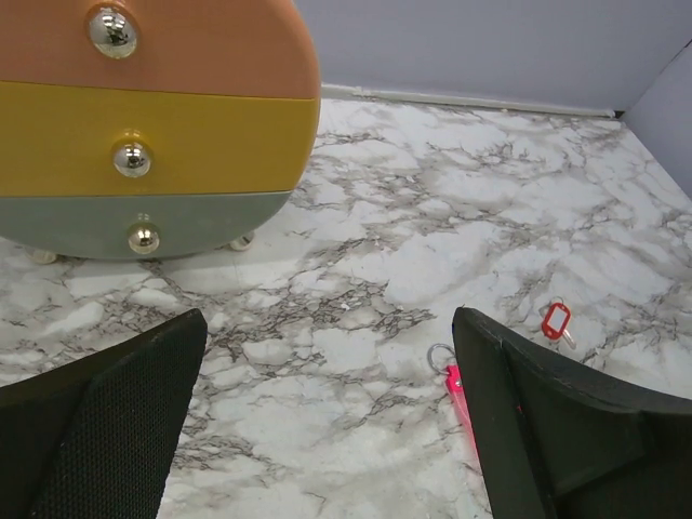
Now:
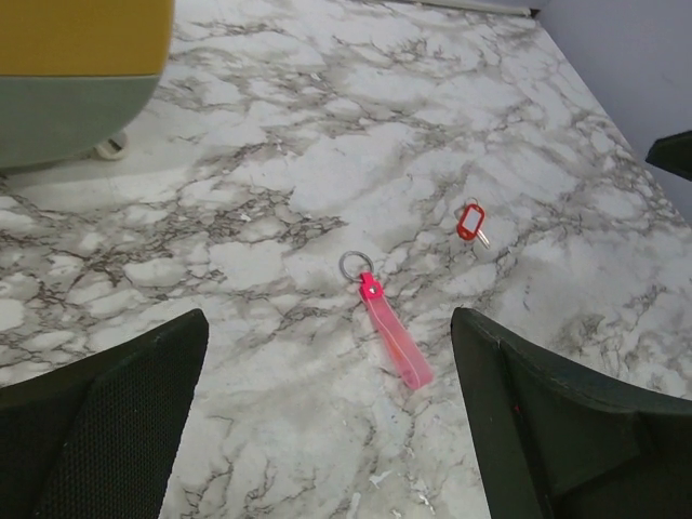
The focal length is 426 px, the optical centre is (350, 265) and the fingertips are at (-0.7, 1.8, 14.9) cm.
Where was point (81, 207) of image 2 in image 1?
[213, 290]
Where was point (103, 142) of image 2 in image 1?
[238, 238]
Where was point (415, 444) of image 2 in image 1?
out of view
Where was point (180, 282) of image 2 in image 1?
[287, 362]
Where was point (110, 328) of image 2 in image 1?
[228, 399]
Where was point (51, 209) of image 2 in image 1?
[191, 290]
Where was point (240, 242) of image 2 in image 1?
[339, 329]
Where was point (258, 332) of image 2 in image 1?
[352, 415]
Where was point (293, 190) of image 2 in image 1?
[388, 283]
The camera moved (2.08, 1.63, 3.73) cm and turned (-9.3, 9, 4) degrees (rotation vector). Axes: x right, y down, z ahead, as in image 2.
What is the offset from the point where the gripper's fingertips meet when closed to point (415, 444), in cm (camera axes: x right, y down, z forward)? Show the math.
Match in image 1: out of view, so can't triangulate
Estimated depth ≈ 31.9 cm
Right of the camera ≈ 5.0 cm
Down from the camera ≈ 13.6 cm
Offset = (right, down, depth) - fingertips = (5.0, 13.6, 31.9) - (-0.7, 1.8, 14.9) = (5.7, 11.8, 17.0) cm
Is that point where the fingertips would close? no
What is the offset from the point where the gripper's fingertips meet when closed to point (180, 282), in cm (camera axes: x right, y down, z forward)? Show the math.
Match in image 1: (287, 362)
Lens distortion: small
Without the rotation = (287, 362) rotated by (9.3, -9, -4) degrees = (223, 300)
Shift in x = 223 - 180 = 43 px
Pixels from centre = 223 - 350 = -127 px
Depth = (focal length · move right - pixels from centre · move ahead) / shift = (426 · 2.08 - (-127) · 3.73) / 43 = (886.08 - (-473.71)) / 43 = 1359.79 / 43 = 31.6 cm
Right of the camera = (x - centre x) · depth / focal length = (180 - 350) · 31.6 / 426 = -12.6 cm
Down from the camera = (y - centre y) · depth / focal length = (282 - 265) · 31.6 / 426 = 1.3 cm
Offset = (right, down, depth) - fingertips = (-12.6, 1.3, 31.6) - (-0.7, 1.8, 14.9) = (-11.9, -0.5, 16.7) cm
Is that point where the fingertips would close? no
